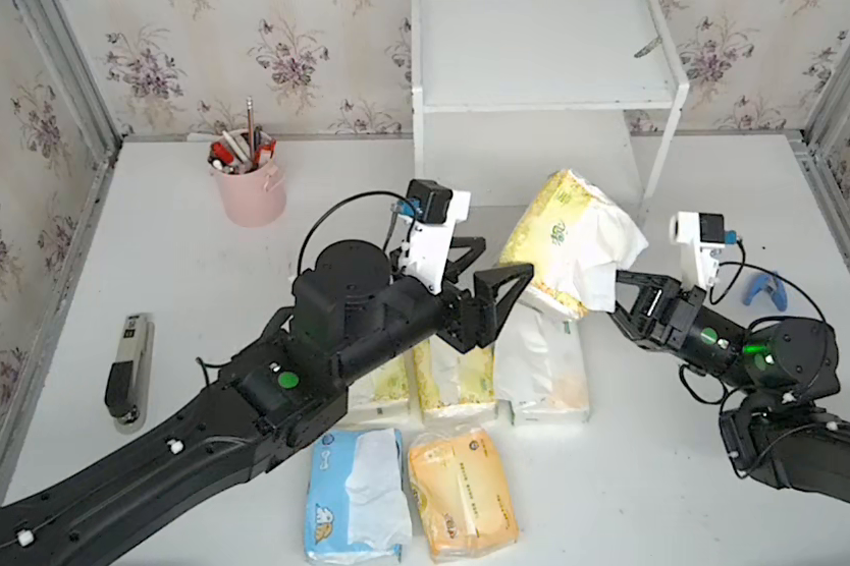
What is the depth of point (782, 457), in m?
0.64
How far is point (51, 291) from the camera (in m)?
1.08
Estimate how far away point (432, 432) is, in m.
0.88
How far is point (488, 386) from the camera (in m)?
0.89
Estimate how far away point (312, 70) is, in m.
1.17
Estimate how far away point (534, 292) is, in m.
0.70
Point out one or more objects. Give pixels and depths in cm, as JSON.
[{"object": "blue tissue pack", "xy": [357, 503], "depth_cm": 79.6}, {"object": "orange tissue pack", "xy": [459, 477], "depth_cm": 84.1}, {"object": "black stapler", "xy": [129, 391], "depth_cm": 88.2}, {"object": "pink pen cup", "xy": [259, 195], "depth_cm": 105.7}, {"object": "white two-tier shelf", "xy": [518, 90], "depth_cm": 80.7}, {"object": "red pens in cup", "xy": [236, 153], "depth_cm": 107.0}]
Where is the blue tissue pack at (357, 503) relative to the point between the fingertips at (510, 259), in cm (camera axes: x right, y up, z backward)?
-15.5, -26.8, -8.9
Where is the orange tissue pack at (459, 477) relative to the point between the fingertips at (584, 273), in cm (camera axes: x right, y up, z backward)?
-12.0, -24.1, -11.1
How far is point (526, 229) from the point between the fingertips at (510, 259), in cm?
3.2
